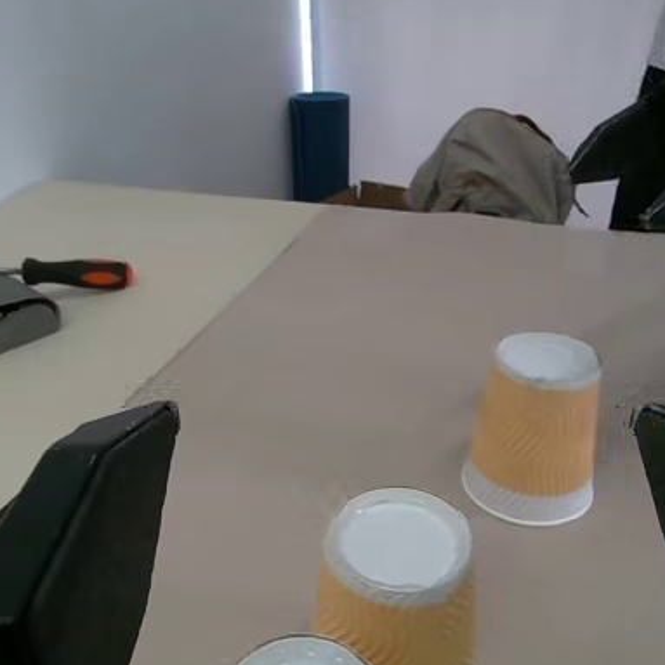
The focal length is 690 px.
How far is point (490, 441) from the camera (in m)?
0.350
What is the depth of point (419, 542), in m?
0.237
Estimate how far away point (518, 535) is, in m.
0.348
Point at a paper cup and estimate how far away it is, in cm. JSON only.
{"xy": [395, 598], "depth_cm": 22.0}
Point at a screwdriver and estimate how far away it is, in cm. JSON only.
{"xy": [98, 275], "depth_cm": 59.4}
